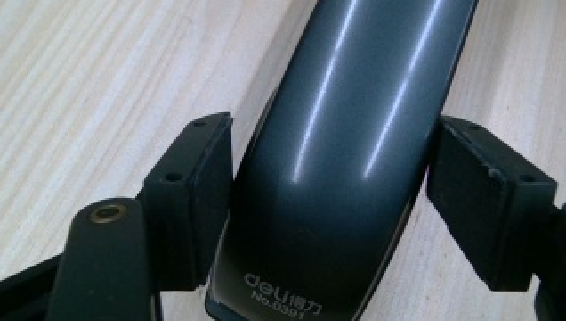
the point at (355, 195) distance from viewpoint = 9.0 centimeters.
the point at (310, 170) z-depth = 9.1 centimeters.
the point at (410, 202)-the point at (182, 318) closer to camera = The point at (410, 202).
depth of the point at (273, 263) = 9.4 centimeters.
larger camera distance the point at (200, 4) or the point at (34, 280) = The point at (200, 4).
